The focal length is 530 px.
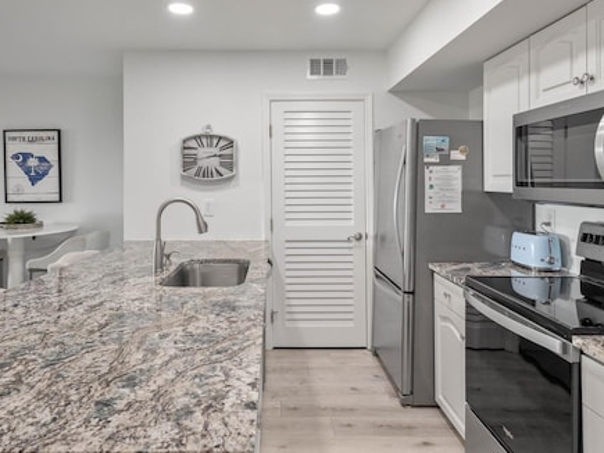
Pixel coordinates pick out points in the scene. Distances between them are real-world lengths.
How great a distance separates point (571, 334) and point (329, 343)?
2.66 metres

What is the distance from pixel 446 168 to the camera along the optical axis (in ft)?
10.2

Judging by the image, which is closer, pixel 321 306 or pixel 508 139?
pixel 508 139

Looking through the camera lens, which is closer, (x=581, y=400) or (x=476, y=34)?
(x=581, y=400)

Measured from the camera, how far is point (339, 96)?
13.3 ft

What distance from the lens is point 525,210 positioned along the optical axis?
3.08 m

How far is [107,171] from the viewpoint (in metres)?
4.84

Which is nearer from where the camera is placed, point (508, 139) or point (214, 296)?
point (214, 296)

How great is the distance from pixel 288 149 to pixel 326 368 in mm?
1649

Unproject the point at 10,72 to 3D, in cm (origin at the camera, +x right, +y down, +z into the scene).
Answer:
(-262, -138, 453)

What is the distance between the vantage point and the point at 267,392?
3.26 m

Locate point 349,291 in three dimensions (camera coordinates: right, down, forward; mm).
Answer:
(360, 502, 4139)

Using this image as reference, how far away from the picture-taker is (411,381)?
313 centimetres

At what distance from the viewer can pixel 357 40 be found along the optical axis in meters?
3.77

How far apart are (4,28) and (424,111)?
3.02 m

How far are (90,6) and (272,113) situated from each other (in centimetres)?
153

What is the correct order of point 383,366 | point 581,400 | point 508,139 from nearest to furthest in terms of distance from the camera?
point 581,400 → point 508,139 → point 383,366

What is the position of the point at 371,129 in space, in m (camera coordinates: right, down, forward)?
(0.52, -0.74, 4.09)

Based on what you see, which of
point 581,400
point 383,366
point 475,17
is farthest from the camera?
point 383,366

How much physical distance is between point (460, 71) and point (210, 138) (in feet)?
5.86

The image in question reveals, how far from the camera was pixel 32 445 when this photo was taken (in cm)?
76

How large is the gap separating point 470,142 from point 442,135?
167 millimetres

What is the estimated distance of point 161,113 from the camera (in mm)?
3899
